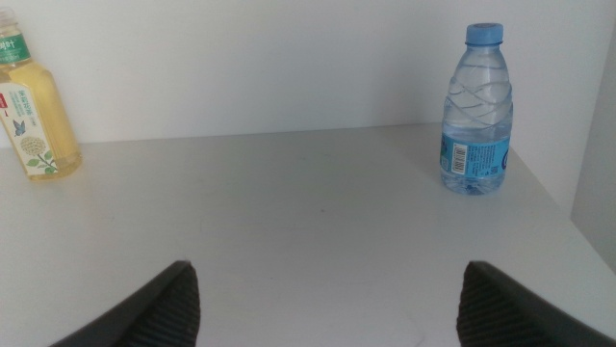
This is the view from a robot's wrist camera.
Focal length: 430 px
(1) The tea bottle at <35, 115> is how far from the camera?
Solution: Around 53.6 centimetres.
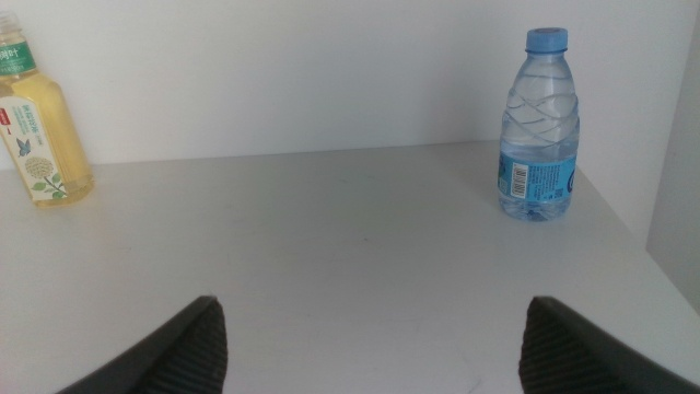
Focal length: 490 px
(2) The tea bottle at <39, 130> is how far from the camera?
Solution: Around 54.0 centimetres.
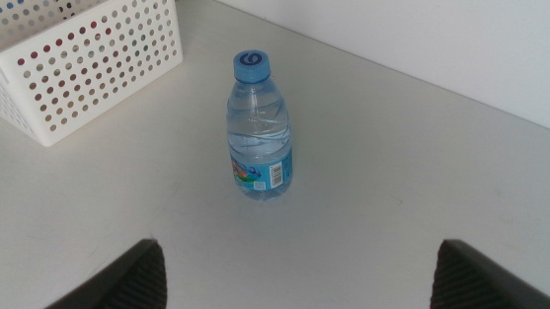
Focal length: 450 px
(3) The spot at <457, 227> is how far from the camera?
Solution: Around 44.8 centimetres.
